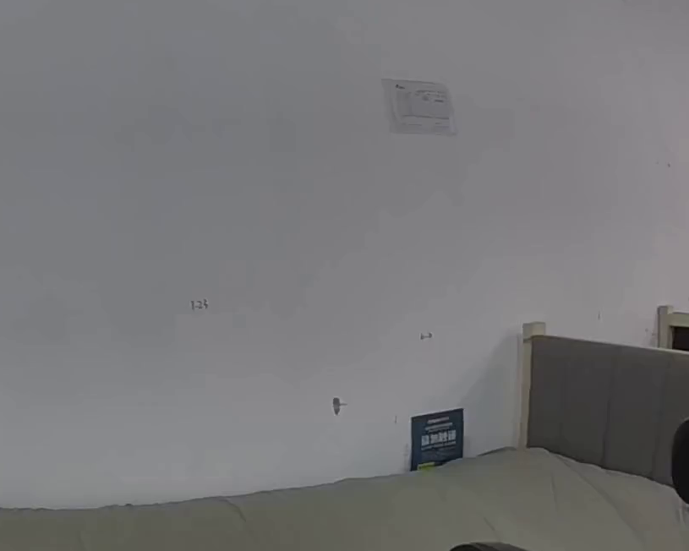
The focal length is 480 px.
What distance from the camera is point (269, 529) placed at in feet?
2.857

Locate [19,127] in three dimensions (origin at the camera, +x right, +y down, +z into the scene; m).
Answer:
(-0.763, -0.393, 0.955)

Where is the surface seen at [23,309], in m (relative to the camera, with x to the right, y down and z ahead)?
(-0.739, 0.073, 0.938)

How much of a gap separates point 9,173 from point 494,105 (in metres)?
1.406

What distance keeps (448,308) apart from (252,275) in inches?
22.08

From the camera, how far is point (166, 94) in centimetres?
109.7

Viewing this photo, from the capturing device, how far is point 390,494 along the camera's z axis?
1.057m

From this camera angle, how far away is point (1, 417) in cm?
89.4

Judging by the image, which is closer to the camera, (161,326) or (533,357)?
(161,326)

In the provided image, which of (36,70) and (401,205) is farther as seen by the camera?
(401,205)

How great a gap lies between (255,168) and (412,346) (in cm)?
61.8

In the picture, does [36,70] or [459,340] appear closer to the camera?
[36,70]

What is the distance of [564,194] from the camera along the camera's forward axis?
1.549m

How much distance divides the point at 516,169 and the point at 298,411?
980mm

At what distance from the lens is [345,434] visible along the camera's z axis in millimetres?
1219

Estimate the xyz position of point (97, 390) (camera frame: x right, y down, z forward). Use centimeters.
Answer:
(-56.5, 27.3, 99.1)

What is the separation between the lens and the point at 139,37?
1.080 m

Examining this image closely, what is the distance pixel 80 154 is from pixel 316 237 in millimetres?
620

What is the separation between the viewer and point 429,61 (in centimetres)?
139.0

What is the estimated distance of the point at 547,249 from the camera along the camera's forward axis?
59.02 inches

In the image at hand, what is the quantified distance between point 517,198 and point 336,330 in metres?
0.720
